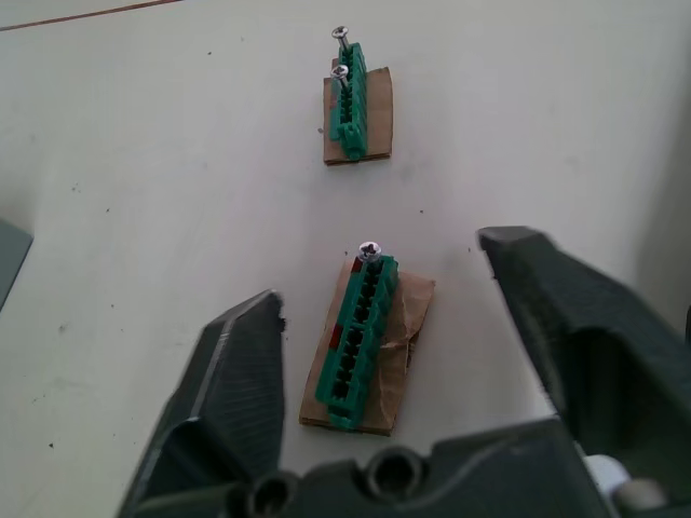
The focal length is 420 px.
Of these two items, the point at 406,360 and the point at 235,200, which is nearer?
the point at 406,360

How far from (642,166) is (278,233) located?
0.116 m

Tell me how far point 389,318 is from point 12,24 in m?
0.281

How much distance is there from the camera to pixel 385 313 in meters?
0.111

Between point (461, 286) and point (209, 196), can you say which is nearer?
point (461, 286)

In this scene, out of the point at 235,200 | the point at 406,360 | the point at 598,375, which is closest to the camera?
the point at 598,375

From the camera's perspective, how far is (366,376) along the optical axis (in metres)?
0.105

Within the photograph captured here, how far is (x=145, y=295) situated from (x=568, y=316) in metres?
0.131

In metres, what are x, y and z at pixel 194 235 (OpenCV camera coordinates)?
(-0.054, -0.007, 0.151)

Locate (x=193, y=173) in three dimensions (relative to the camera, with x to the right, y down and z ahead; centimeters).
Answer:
(-5.9, -3.2, 16.3)

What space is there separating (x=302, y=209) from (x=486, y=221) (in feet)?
0.195

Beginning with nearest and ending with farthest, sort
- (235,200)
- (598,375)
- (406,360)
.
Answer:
(598,375), (406,360), (235,200)

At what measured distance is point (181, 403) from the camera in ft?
0.222

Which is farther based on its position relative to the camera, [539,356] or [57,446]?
[57,446]

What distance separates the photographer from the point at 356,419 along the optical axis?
10.3cm

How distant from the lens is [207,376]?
7.1 cm

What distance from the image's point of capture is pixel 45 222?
0.172 m

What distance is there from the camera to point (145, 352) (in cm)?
13.5

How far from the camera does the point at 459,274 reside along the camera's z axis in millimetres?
116

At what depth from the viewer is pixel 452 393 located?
10.3cm

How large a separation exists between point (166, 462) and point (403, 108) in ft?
0.410

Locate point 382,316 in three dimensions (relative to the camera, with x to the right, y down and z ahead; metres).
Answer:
(0.009, 0.016, 0.109)
